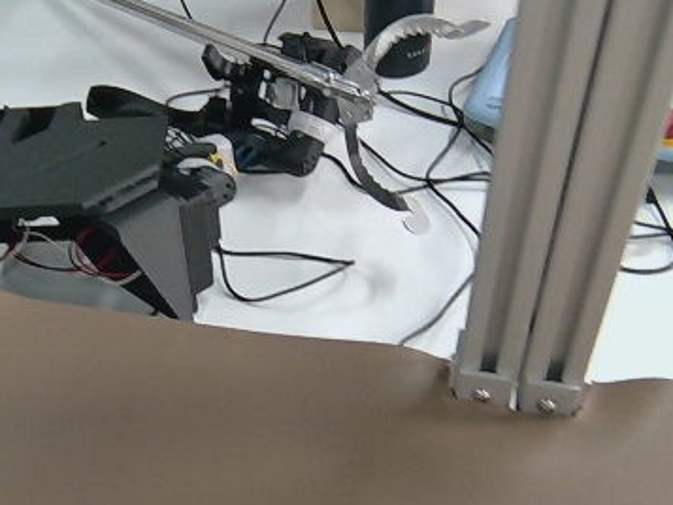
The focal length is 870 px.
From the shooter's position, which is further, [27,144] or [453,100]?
[453,100]

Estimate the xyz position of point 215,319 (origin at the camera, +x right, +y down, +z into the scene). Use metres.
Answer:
(-0.093, 0.051, 0.664)

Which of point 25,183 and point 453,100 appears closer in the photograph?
point 25,183

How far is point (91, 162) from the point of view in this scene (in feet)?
1.973

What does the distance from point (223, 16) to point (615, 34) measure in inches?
30.75

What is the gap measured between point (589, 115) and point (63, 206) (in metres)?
0.347

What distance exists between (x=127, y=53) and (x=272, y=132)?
0.293 m

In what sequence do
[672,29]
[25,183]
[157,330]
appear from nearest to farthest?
[672,29] < [157,330] < [25,183]

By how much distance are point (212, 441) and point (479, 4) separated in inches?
29.63

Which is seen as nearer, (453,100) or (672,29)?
(672,29)

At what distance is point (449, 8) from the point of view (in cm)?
104.6

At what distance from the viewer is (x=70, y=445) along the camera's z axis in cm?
45.0

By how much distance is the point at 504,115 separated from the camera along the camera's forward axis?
366mm

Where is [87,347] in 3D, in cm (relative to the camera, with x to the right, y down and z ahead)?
(-14.7, 5.6, 50.2)

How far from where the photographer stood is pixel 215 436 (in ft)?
1.492

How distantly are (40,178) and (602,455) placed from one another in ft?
1.294

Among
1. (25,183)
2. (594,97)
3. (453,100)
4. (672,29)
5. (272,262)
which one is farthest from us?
(453,100)

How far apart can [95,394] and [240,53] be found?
1.397 feet

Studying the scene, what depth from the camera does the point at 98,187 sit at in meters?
0.576

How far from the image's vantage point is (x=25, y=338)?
50.7cm

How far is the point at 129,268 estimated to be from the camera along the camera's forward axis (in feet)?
2.134

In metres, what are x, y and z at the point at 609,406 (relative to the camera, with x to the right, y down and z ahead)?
(0.142, 0.081, 0.467)

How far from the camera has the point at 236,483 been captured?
1.420ft
